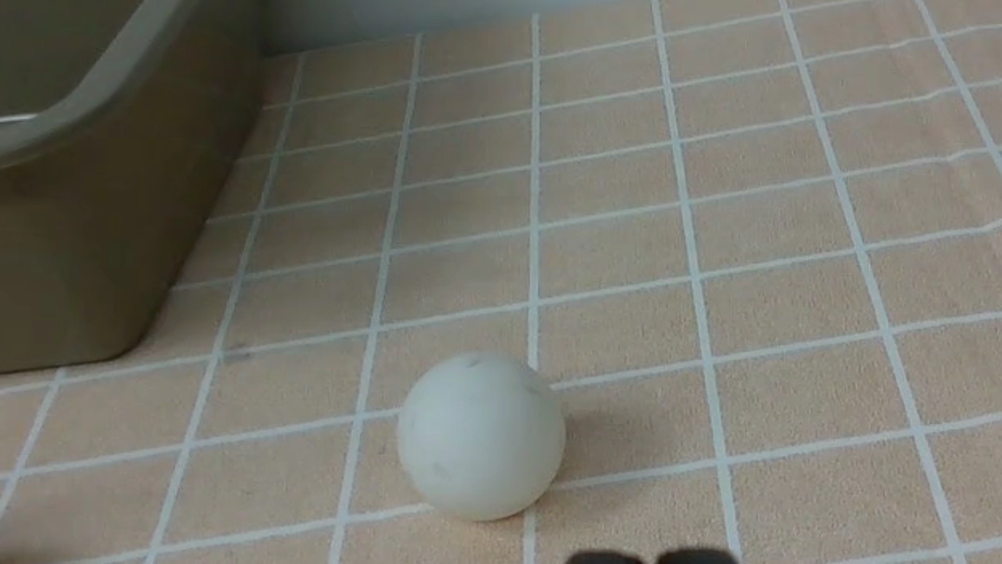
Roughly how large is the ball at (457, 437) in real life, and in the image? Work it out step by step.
Physical span ≈ 3.9 cm
Edges: (397, 437), (564, 437)
Span in the image = 564 - 397 = 167 px
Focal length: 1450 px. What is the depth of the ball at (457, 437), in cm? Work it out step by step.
Depth = focal length * physical span / span in the image = 1450 * 3.9 / 167 = 33.9 cm
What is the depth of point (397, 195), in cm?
49.2
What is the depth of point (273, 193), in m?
0.51
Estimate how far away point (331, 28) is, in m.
0.60
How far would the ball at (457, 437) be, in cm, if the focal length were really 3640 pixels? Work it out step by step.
Depth = focal length * physical span / span in the image = 3640 * 3.9 / 167 = 85.0 cm
